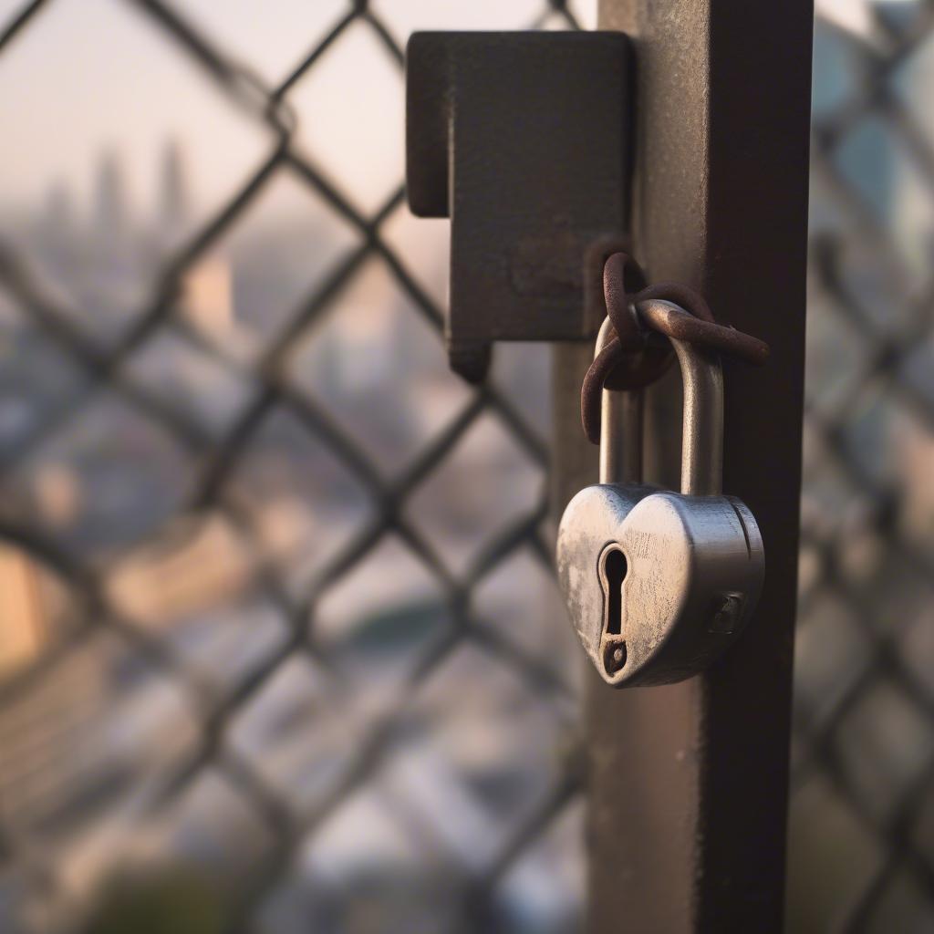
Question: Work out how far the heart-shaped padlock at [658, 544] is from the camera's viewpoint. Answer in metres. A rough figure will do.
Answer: 0.26 m

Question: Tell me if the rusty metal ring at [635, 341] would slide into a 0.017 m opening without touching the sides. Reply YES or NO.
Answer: NO

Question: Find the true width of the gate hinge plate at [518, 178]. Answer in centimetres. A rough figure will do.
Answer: 5 cm

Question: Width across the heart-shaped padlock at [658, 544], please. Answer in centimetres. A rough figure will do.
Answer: 4 cm

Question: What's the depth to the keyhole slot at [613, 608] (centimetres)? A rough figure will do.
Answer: 28 cm

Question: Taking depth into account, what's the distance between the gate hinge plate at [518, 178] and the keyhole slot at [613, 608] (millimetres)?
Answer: 95 mm

